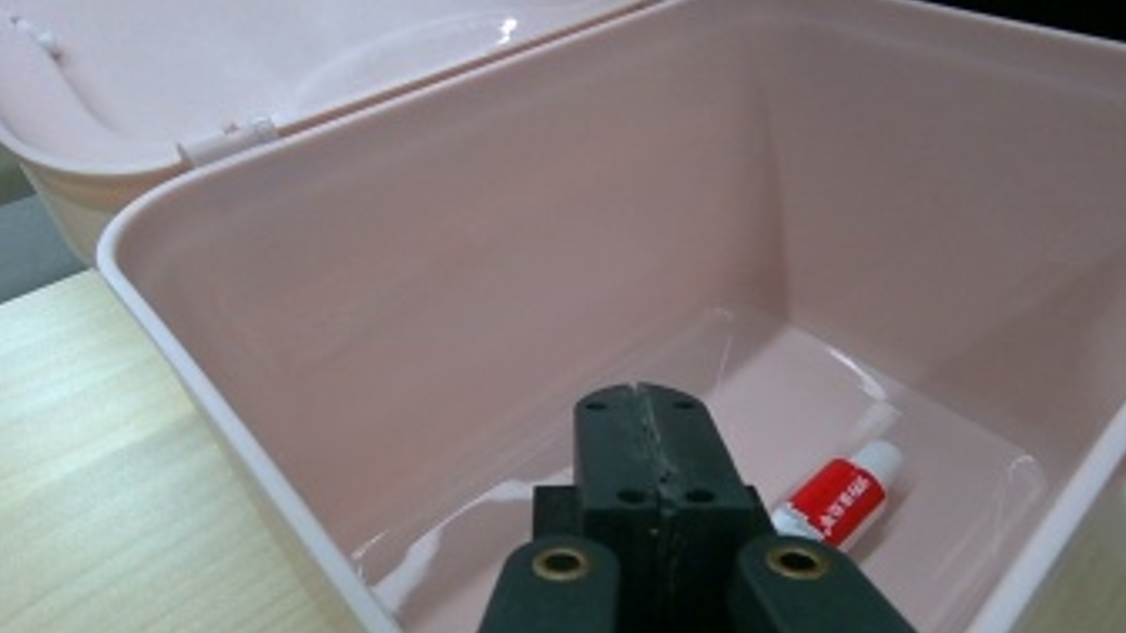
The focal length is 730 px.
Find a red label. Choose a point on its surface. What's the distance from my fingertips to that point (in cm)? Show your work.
Where the fingertips would meet: at (637, 444), depth ≈ 11.4 cm
Red label: at (839, 497), depth ≈ 23.0 cm
Ahead = object depth - fingertip depth = 23.0 - 11.4 = 11.6 cm
Right of the fingertips ≈ 7.4 cm
Down from the fingertips ≈ 2.5 cm
Total distance = sqrt(ahead^2 + right^2 + down^2) = sqrt(11.6^2 + 7.4^2 + 2.5^2) = 14.0 cm
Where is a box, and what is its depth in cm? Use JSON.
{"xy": [889, 219], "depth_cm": 26.4}
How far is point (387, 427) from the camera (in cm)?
23.6
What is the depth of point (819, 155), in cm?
27.4
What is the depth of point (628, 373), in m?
0.29
